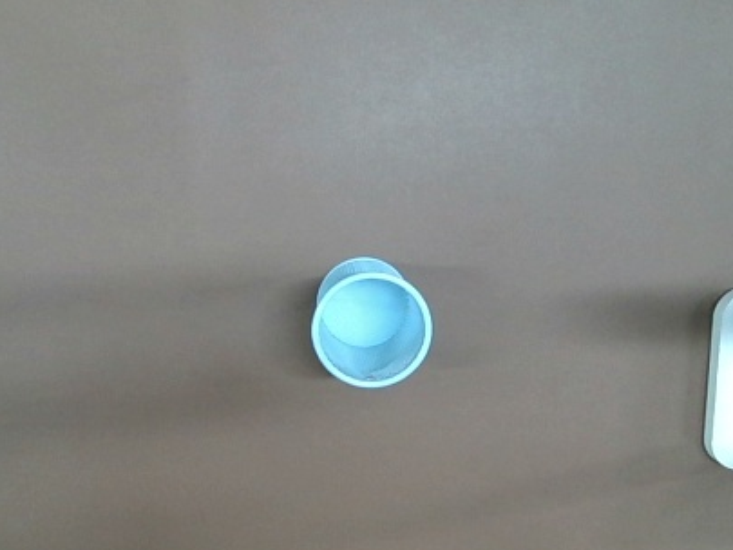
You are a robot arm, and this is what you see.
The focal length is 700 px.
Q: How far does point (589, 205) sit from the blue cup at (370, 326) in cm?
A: 21.5 centimeters.
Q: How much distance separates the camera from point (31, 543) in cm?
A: 63.5 centimeters.
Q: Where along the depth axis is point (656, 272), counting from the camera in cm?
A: 63.4 centimeters.
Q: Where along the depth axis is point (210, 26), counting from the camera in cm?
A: 58.0 centimeters.
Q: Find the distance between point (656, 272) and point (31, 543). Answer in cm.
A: 63.1 centimeters.
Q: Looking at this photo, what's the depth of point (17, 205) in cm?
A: 59.0 centimeters.
